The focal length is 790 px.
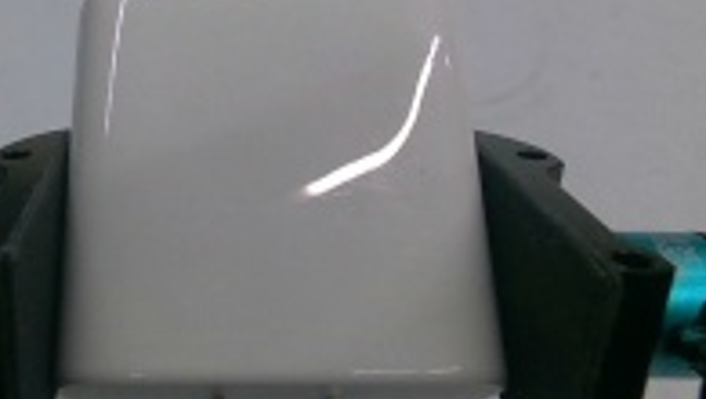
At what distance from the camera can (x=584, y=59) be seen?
0.216 meters

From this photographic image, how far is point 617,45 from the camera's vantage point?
0.724 feet

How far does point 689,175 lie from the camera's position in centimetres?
20.4

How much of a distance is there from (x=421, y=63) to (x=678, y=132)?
128 mm

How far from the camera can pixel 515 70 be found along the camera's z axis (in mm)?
212

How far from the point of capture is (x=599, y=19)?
224 mm

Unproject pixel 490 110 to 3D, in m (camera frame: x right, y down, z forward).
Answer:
(0.033, -0.022, 0.204)

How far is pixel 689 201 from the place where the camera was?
0.660 feet

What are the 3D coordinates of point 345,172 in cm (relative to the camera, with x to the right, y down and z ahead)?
(-0.1, -0.3, 9.4)

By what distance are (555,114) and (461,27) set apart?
0.033 meters

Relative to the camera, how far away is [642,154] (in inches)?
8.09

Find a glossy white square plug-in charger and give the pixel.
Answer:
(269,215)

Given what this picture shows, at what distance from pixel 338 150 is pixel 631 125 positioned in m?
0.133

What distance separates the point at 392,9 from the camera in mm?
104
